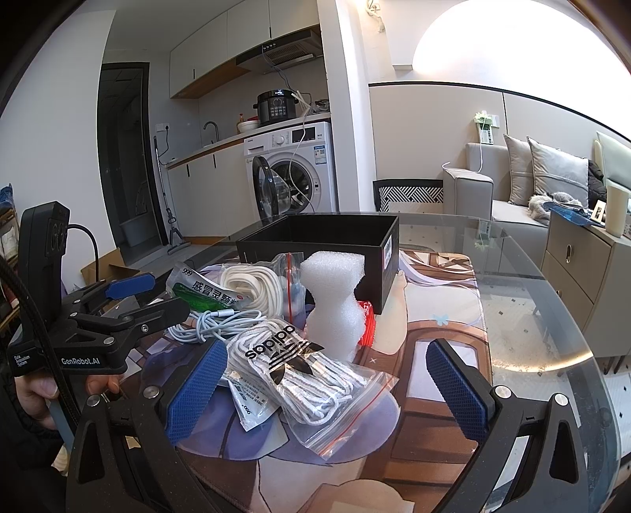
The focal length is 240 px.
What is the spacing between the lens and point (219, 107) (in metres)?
1.908

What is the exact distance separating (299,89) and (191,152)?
1355 mm

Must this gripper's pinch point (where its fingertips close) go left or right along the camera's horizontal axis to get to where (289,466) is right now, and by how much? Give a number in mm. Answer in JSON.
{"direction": "left", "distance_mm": 24}

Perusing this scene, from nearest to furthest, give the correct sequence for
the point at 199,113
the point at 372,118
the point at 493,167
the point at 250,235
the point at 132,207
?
the point at 250,235 < the point at 493,167 < the point at 372,118 < the point at 199,113 < the point at 132,207

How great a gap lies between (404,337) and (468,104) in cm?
184.8

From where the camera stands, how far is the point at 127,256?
2.039 meters

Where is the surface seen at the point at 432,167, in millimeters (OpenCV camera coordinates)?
(765, -773, 1527)

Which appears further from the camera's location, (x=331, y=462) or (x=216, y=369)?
(x=331, y=462)

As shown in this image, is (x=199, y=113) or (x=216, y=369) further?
(x=199, y=113)

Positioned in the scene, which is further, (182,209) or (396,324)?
(182,209)

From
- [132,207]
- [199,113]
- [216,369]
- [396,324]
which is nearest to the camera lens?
[216,369]

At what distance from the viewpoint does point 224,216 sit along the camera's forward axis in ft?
6.153

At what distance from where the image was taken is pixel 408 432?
124 millimetres

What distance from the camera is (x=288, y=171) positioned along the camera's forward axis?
1.371m

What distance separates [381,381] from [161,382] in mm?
195

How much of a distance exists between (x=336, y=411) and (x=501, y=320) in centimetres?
19.4

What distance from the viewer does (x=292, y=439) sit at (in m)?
0.129

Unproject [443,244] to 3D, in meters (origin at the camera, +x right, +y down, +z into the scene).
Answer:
(0.227, -0.056, 0.430)

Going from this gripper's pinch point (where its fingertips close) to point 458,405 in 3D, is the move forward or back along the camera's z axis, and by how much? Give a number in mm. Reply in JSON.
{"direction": "back", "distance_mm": 58}

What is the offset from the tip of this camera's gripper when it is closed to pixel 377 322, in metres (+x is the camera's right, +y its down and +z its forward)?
(0.048, 0.011, 0.102)

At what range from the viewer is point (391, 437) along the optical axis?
12.2 centimetres

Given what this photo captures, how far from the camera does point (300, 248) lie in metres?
0.242

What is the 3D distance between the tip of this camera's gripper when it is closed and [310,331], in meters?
0.046

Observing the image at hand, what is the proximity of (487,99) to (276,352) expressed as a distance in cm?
198.6

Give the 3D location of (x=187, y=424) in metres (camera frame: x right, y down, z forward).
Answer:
(-0.047, 0.051, 0.060)

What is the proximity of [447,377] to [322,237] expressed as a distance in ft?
0.970

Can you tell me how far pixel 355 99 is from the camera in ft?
3.797
